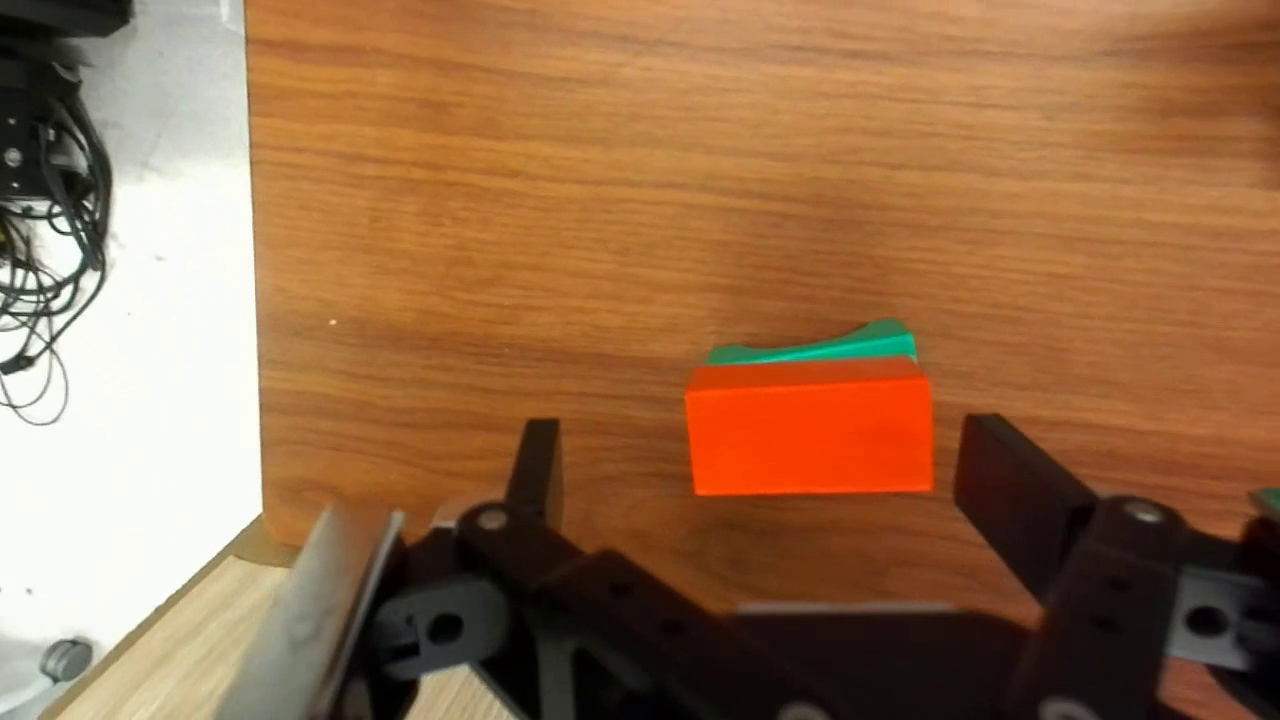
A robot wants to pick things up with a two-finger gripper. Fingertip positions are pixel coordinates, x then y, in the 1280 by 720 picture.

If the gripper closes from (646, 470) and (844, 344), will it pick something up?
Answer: No

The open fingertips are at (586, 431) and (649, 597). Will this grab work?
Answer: No

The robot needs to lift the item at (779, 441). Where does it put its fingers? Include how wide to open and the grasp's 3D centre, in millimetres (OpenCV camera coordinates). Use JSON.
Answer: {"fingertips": [[668, 370], [953, 427]], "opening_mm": 84, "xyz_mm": [50, 11, 219]}

